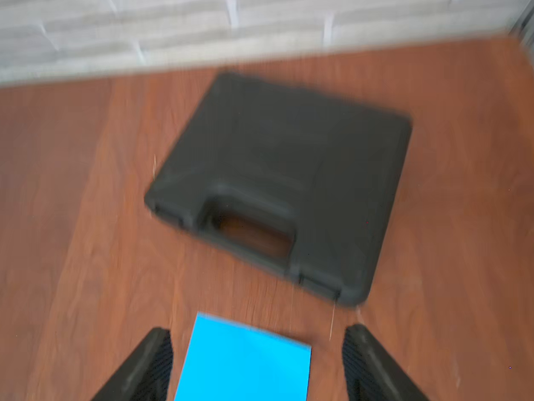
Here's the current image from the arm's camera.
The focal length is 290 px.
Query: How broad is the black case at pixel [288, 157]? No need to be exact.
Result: I'd say 0.23m.
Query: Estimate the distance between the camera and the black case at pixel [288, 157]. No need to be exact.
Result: I'd estimate 0.29m.
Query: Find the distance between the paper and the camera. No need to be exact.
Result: Maybe 0.27m.
